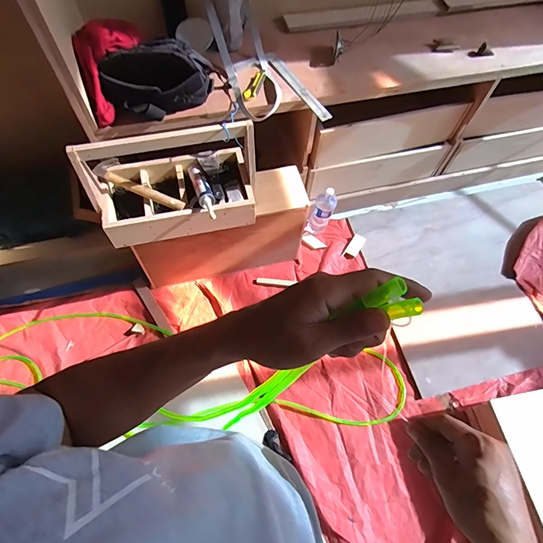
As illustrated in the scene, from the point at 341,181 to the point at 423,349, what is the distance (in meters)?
0.74

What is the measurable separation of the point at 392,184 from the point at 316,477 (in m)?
1.21

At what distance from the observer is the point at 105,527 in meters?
0.20

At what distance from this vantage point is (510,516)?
0.961 ft

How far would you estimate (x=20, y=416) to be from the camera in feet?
0.84

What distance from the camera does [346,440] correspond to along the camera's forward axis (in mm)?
1249

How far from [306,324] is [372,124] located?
4.010 feet

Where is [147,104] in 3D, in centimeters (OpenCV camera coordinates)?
(-34.2, -46.2, 99.3)

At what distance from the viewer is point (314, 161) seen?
1.34 meters

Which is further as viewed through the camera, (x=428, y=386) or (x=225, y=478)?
(x=428, y=386)

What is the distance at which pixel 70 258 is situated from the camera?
139.8cm

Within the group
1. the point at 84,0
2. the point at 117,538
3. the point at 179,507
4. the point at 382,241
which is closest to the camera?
the point at 117,538

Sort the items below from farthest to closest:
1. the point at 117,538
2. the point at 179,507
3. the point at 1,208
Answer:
the point at 1,208 > the point at 179,507 > the point at 117,538

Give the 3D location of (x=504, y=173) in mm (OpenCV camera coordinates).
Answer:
(1104, -464, 1705)

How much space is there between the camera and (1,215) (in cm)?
131.4

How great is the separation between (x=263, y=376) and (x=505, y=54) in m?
1.41

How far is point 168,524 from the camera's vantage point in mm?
229

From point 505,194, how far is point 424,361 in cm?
95.8

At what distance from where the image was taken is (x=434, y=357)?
1.38 m

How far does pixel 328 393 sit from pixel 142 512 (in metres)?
1.18

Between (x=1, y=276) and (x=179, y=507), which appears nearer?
(x=179, y=507)

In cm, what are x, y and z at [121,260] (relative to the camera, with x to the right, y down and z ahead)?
(-58.3, -4.4, 139.8)

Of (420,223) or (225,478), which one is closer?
(225,478)
